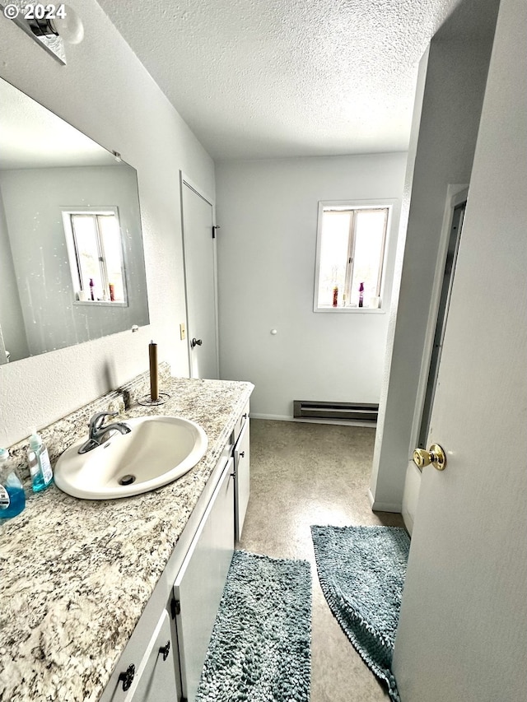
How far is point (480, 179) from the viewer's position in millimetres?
615

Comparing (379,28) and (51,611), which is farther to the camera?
(379,28)

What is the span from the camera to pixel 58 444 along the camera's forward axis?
857 millimetres

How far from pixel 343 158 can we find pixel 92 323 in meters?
2.37

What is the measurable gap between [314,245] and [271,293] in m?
0.58

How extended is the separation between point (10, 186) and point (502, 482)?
1.37m

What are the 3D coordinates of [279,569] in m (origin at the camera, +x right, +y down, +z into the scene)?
(0.08, 1.08, 1.34)

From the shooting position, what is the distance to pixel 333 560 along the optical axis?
1.39 meters

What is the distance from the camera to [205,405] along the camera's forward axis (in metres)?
1.23

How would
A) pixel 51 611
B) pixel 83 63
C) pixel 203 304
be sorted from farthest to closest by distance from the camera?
pixel 203 304 > pixel 83 63 > pixel 51 611

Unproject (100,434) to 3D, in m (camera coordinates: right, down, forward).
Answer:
(-0.53, 0.27, 0.88)

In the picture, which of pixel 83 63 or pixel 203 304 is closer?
pixel 83 63

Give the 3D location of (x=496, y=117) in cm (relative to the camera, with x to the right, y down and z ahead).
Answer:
(48, -48, 56)

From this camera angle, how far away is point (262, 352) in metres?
2.75

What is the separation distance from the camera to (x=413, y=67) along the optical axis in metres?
1.35

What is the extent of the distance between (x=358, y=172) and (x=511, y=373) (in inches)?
95.6

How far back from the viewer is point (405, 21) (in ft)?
3.67

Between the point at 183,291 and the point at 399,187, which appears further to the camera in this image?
the point at 399,187

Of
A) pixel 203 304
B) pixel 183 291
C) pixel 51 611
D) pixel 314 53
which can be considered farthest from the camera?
pixel 203 304

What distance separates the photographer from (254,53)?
126 cm

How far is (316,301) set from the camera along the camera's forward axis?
2.56 meters

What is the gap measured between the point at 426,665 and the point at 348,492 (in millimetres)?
1160

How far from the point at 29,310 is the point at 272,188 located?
220cm
